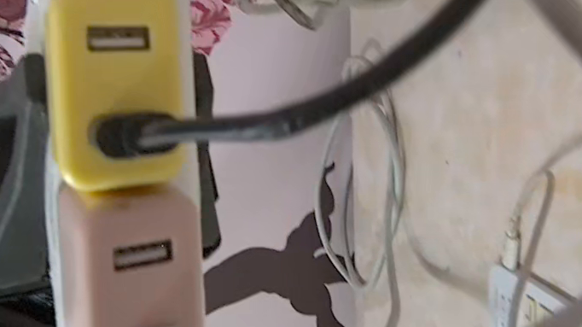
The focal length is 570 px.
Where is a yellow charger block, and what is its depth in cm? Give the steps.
Pixel: (113, 20)
Opposite edges: (48, 86), (181, 86)
Span in pixels = 181 - 48 = 133 px
Real span ≈ 2.7 cm
Depth = focal length * real span / span in pixels = 570 * 2.7 / 133 = 11.6 cm
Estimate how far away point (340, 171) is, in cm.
70.8
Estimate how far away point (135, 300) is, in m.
0.124
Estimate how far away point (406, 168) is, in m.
0.487
